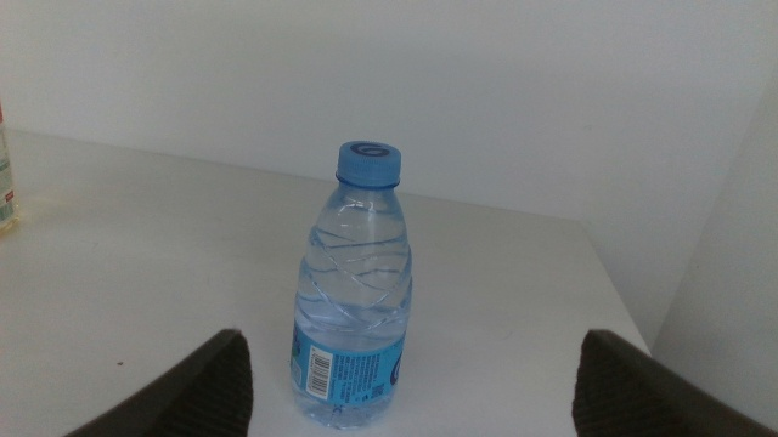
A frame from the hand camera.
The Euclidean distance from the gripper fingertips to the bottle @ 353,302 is 16 cm.
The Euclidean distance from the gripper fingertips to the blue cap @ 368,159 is 16 cm.
